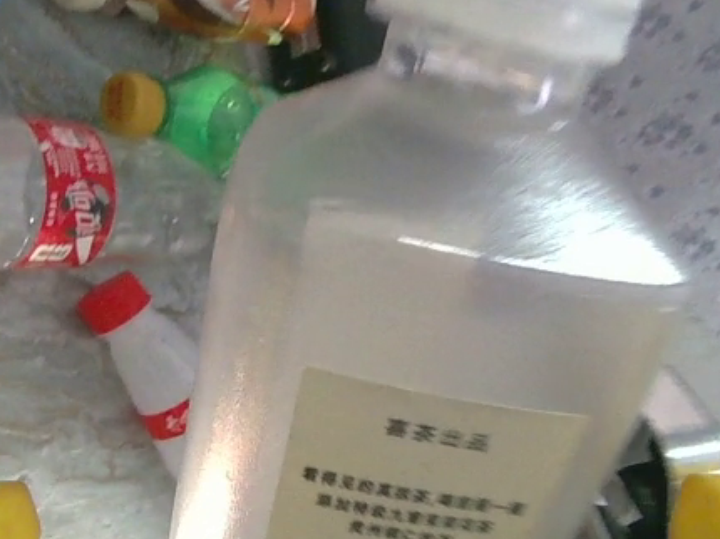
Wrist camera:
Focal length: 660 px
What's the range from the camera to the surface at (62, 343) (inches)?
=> Around 11.7 inches.
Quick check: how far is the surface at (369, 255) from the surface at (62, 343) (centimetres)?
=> Straight line: 26.9 centimetres.
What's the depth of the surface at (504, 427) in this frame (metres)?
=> It's about 0.080 metres away.
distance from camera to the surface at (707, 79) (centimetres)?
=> Depth: 64.2 centimetres.
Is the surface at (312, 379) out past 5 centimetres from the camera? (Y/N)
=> Y
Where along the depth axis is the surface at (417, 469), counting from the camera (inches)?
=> I'd say 3.2 inches.
